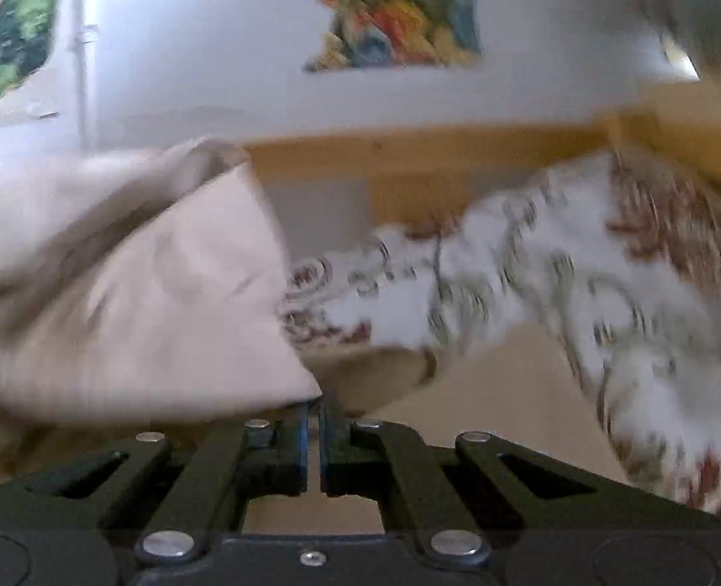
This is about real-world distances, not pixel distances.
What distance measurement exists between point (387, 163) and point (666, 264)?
0.342 metres

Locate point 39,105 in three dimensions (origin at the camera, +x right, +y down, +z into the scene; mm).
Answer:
(-467, -278, 570)

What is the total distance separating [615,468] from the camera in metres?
0.201

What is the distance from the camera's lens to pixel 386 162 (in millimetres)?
571

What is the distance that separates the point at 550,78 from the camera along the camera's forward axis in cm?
61.4

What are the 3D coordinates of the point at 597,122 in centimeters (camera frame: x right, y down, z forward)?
(33.2, -23.0, 59.0)

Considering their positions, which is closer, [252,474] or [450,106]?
[252,474]

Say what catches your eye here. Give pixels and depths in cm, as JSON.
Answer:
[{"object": "wooden bed rail", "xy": [439, 147], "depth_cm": 57.1}]

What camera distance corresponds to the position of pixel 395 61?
60.1cm

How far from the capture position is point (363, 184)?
23.00 inches

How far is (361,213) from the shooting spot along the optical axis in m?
0.595

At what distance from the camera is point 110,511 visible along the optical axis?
0.059 meters

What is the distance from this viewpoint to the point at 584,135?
57.6 centimetres

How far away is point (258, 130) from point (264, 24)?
0.491 ft

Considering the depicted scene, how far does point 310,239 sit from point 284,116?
17.1 centimetres

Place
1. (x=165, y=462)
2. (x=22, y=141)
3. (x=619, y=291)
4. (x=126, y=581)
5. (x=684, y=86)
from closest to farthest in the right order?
(x=126, y=581), (x=165, y=462), (x=619, y=291), (x=684, y=86), (x=22, y=141)

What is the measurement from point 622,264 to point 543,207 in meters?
0.134

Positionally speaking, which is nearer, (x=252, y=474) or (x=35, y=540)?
(x=35, y=540)
